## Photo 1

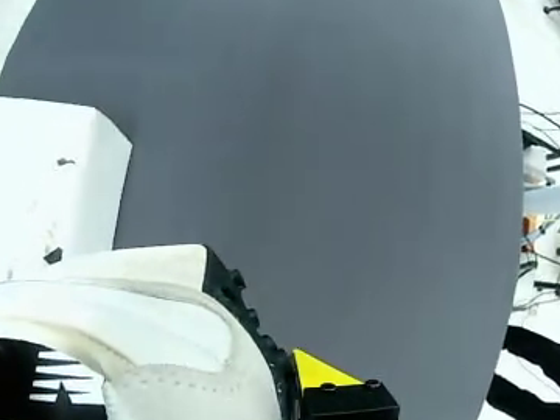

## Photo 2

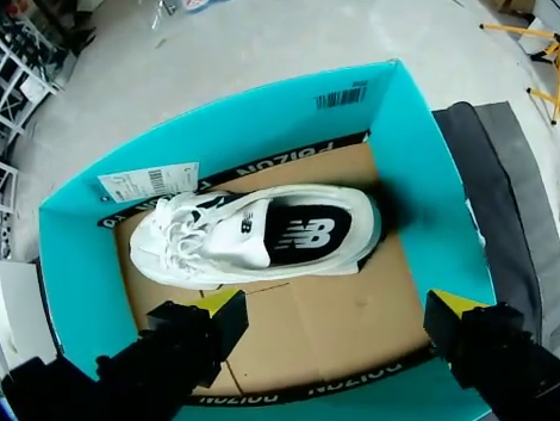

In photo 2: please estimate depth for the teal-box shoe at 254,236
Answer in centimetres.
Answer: 18.8
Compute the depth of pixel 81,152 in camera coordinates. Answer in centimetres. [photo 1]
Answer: 27.2
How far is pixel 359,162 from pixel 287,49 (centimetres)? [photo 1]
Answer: 20.6
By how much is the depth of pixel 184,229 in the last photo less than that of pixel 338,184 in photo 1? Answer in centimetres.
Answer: 22.9
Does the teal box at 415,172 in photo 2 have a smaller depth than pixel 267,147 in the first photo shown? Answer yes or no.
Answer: yes
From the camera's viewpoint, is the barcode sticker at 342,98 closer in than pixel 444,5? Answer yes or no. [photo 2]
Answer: yes
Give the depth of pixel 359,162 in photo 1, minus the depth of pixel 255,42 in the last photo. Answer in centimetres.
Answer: -84.5
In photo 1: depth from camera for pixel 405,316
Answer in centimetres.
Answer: 45.3
